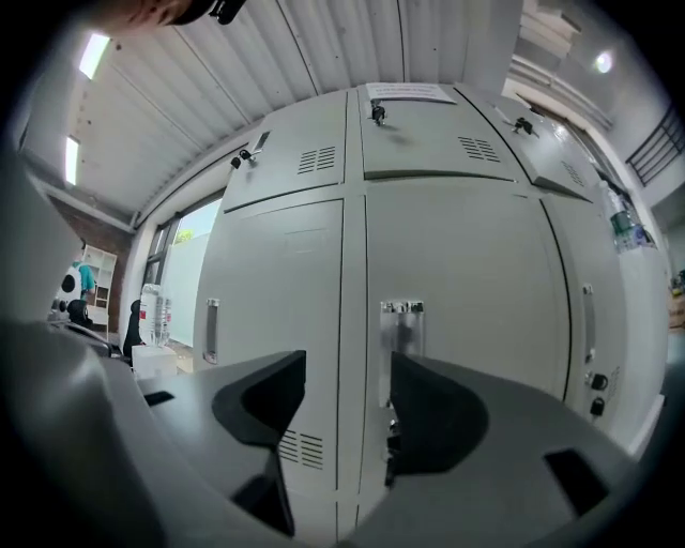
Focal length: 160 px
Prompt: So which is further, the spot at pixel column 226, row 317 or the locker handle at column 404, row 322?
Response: the spot at pixel column 226, row 317

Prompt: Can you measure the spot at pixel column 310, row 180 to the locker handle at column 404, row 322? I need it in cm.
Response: 25.0 centimeters

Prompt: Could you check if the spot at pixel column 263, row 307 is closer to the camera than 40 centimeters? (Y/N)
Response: Y

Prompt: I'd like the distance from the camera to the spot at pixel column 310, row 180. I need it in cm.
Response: 24.2 centimeters

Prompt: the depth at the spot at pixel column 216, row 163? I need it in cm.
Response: 127.2 centimeters

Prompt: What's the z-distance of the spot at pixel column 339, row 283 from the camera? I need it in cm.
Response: 18.8 centimeters

